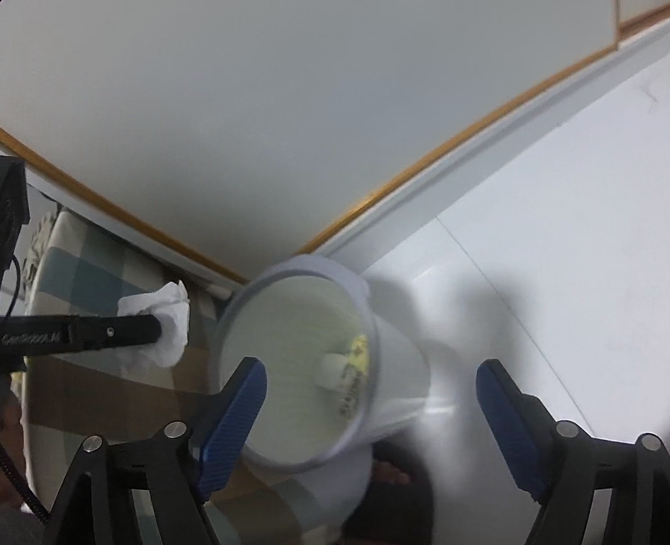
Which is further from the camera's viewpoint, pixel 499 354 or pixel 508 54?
pixel 499 354

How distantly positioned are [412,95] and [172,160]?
26.8cm

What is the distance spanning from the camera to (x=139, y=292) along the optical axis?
0.34 m

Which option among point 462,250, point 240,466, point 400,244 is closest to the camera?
point 240,466

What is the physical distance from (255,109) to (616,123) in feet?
1.97

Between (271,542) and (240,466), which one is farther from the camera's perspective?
(240,466)

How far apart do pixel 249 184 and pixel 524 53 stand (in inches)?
15.54

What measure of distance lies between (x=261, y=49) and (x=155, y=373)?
32.1cm

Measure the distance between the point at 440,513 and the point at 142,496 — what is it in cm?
37.8

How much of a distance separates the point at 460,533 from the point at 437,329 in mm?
314

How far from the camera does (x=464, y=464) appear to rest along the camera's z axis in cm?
35.8

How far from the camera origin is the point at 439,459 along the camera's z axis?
1.236 feet

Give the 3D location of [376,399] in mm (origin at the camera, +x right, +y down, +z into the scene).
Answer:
(31, 98, 235)

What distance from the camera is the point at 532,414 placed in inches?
2.72

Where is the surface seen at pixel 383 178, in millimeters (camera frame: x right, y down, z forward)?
(62, -125, 411)

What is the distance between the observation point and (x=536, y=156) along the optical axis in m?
0.45

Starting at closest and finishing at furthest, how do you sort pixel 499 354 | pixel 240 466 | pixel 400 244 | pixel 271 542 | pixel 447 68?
pixel 271 542
pixel 240 466
pixel 447 68
pixel 499 354
pixel 400 244

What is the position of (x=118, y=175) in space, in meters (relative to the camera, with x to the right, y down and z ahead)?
(-0.218, -0.095, 0.259)

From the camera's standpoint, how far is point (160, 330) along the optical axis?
0.18m

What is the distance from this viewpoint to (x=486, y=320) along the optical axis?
1.372 feet

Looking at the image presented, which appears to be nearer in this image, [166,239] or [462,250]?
[166,239]

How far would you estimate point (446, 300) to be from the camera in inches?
18.12

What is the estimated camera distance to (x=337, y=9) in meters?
0.22
